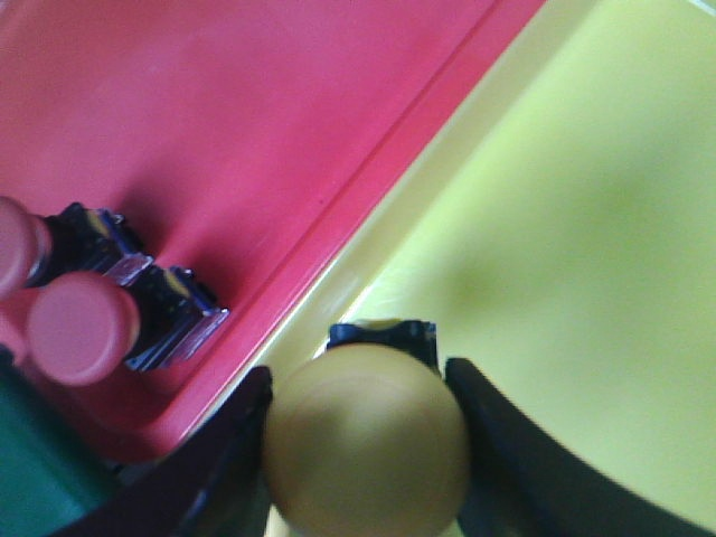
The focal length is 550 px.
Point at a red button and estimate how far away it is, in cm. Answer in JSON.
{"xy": [83, 324], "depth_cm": 18.0}
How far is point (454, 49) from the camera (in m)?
0.239
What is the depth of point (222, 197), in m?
0.253
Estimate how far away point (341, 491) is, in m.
0.087
